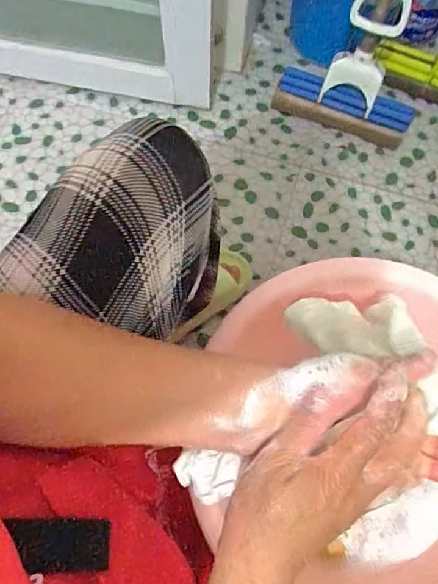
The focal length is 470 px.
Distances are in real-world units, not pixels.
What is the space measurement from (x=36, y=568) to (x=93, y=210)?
0.770 ft

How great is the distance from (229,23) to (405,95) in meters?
0.393

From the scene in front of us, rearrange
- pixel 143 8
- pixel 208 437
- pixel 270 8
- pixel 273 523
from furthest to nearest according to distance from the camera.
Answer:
1. pixel 270 8
2. pixel 143 8
3. pixel 208 437
4. pixel 273 523

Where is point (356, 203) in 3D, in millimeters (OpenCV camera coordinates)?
(271, -174, 920)

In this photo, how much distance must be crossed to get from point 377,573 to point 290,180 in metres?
0.680

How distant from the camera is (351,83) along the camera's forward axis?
0.876 meters

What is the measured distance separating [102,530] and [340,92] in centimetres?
85.3

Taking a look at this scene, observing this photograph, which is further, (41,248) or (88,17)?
(88,17)

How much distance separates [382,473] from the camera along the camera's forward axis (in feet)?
0.924

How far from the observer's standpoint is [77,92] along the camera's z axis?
982 mm

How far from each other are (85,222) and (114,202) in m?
0.025

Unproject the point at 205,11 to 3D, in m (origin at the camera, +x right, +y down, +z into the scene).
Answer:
(-0.024, -0.484, 0.804)

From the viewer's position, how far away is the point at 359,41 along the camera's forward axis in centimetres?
83.3

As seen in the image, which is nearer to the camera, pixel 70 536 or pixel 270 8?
pixel 70 536

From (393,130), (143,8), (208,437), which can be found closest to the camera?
(208,437)

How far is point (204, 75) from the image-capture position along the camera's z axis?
910 mm

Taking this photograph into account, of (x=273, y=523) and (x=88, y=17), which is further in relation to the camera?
(x=88, y=17)

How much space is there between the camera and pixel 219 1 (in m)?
0.856

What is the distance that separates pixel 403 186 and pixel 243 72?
1.397ft

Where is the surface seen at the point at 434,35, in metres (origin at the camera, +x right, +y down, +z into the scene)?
(0.463, -0.554, 1.005)

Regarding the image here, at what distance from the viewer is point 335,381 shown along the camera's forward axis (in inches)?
11.72

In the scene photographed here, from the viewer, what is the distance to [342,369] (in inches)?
11.86

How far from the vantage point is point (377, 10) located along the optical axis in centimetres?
79.3
